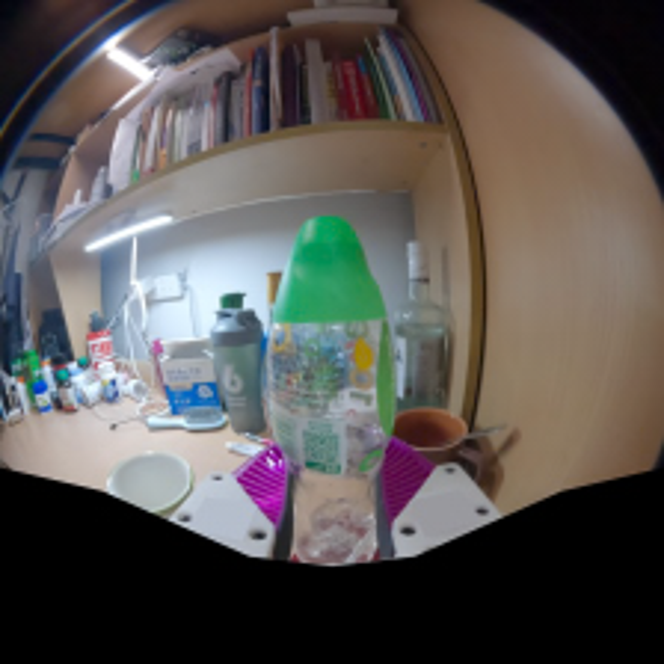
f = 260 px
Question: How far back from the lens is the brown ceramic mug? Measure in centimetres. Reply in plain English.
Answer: That's 30.8 centimeters.

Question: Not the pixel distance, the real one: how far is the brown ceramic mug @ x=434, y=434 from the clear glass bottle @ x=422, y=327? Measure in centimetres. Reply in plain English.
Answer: The distance is about 14.8 centimeters.

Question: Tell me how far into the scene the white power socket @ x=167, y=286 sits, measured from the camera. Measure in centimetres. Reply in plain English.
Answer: That's 68.3 centimeters.

